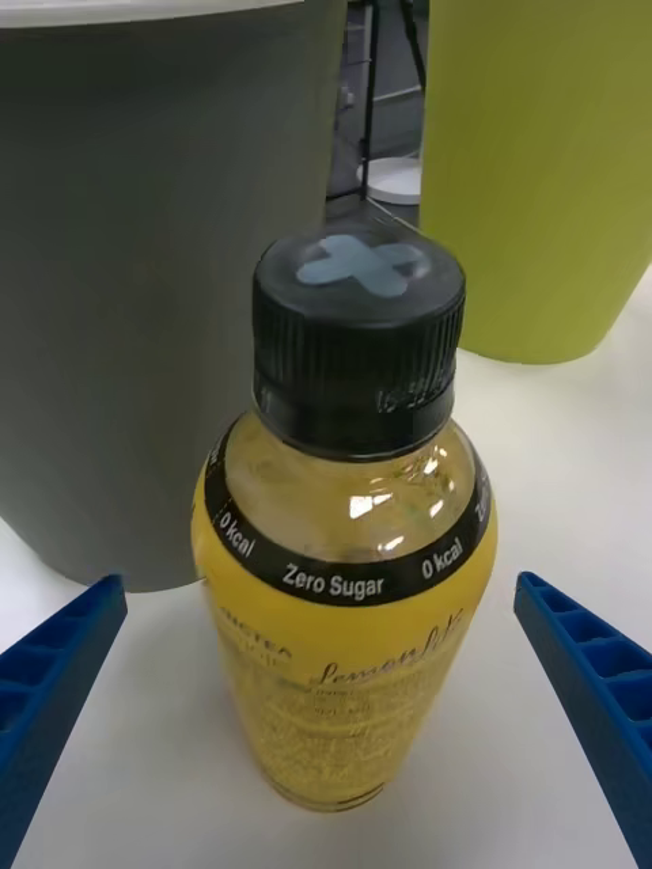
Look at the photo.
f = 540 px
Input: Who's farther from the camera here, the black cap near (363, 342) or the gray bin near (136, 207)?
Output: gray bin
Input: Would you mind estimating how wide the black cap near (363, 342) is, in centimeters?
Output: 2.8
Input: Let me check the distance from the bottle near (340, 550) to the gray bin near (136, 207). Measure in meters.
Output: 0.094
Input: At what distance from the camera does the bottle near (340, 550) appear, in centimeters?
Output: 8.5
